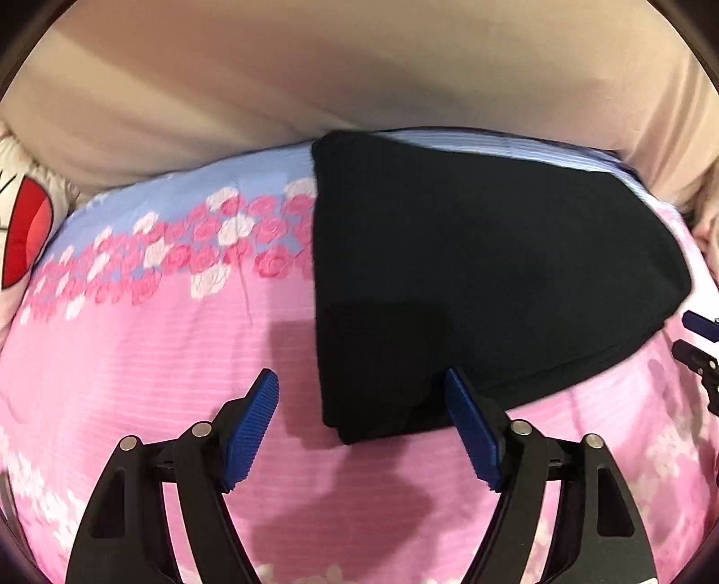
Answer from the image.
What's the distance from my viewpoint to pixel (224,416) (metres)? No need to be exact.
0.08 metres
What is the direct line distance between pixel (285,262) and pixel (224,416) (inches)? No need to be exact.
5 inches
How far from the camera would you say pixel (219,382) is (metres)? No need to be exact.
0.14 metres
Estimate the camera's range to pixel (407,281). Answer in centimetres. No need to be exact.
15 centimetres
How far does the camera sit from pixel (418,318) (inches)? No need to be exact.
5 inches
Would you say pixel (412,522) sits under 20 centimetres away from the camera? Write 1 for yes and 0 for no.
1
